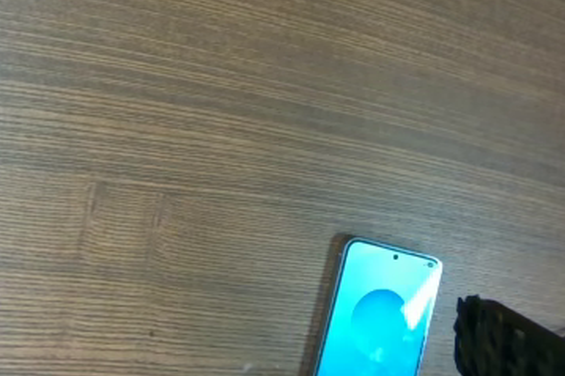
**Could you tell me how far to the left or right the phone at pixel column 387, row 276 is from the fingers? Tell me briefly.**
Looks like 0.098 metres right.

**Along the approach axis only, how far from the fingertips to the phone at pixel column 387, row 276? Tell me briefly.**
Estimated 0.174 metres.

